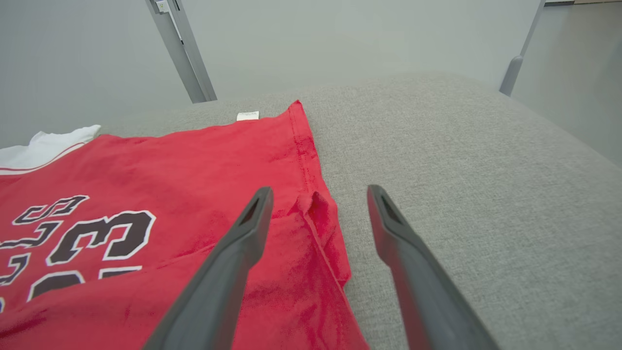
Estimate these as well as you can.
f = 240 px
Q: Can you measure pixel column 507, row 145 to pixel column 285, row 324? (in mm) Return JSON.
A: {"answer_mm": 257}
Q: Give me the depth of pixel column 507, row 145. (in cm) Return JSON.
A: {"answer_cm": 23.3}
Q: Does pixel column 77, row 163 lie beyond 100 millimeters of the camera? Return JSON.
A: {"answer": true}
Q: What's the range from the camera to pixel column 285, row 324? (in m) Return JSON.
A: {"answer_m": 0.126}
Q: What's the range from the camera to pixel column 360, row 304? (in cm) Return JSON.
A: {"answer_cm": 14.1}
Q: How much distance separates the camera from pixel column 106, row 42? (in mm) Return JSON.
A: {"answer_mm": 575}
